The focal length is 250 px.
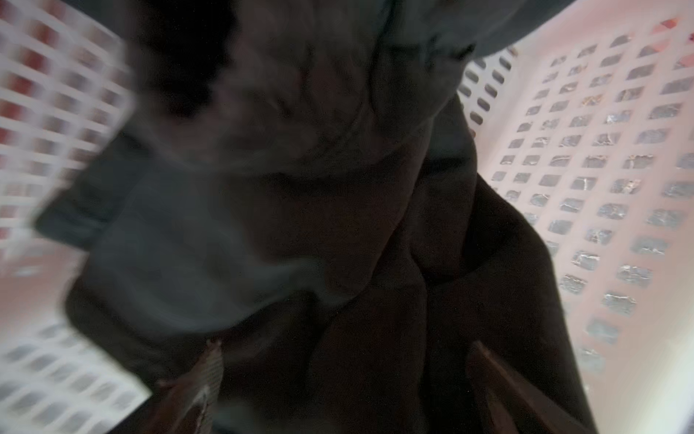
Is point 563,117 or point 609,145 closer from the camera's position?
point 609,145

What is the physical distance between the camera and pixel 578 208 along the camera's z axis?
0.11m

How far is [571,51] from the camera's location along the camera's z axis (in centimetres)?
13.4

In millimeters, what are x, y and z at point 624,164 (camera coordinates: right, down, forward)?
(111, -20, 99)

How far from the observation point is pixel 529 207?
12.7 centimetres

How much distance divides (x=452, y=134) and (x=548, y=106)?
0.207 feet

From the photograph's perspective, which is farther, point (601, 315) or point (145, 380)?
point (145, 380)

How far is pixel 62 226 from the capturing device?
11.7 centimetres

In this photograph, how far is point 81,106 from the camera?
111 millimetres

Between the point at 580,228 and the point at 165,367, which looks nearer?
the point at 580,228

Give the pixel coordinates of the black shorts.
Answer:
(339, 225)

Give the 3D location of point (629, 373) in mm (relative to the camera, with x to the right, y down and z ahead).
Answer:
(88, 46, 78)

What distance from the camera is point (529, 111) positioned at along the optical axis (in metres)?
0.14

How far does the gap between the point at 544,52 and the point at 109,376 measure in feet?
0.95

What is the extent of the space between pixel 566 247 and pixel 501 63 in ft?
0.37

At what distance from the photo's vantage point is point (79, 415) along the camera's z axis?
0.359ft

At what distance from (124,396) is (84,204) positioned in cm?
9.1

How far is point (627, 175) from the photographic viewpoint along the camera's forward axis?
0.10 metres
